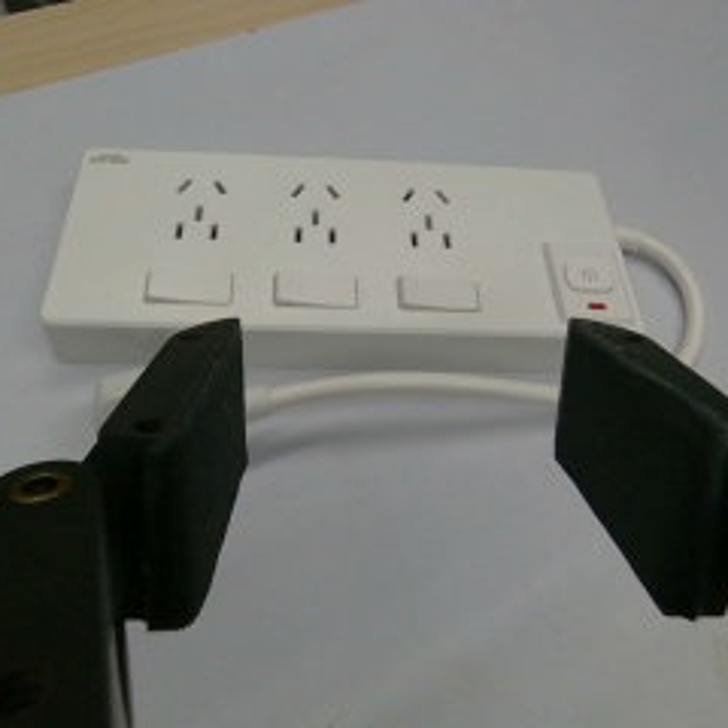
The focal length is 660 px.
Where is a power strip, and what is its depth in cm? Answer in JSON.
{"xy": [380, 265], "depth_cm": 24.3}
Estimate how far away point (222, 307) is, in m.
0.228
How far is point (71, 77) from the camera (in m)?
0.320
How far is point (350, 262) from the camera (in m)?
0.243
